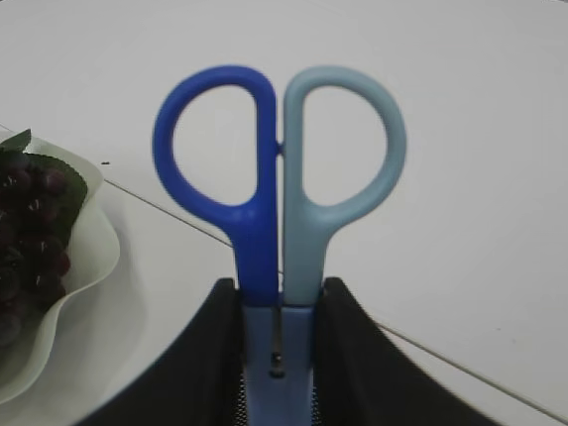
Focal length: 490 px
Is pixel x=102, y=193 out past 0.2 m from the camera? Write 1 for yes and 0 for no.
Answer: 1
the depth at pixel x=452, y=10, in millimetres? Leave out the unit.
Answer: 615
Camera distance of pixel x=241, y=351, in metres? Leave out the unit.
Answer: 0.108
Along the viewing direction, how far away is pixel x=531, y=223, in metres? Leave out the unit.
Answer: 0.355
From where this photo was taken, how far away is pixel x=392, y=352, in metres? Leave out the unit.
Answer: 0.085
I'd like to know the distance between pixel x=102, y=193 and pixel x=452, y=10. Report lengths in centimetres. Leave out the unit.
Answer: 49.2
